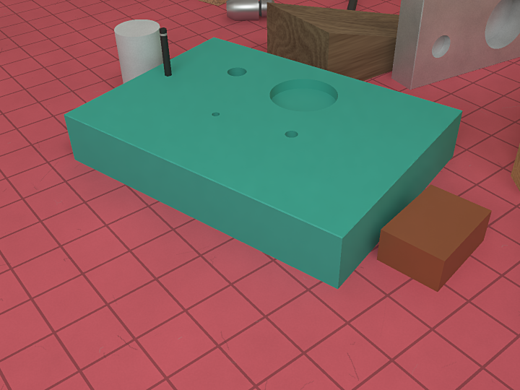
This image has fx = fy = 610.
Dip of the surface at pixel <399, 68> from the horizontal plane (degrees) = 90
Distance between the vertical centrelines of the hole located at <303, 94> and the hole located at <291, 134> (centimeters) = 4.6
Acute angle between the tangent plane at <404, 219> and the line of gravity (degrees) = 90
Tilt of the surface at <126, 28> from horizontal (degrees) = 0
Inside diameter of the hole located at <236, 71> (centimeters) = 1.2
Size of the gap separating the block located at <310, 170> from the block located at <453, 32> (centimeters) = 6.3
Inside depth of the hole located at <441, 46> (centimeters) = 0.6
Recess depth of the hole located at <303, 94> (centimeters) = 0.7
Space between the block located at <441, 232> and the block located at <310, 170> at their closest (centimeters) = 0.5
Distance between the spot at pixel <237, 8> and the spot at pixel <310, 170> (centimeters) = 27.5
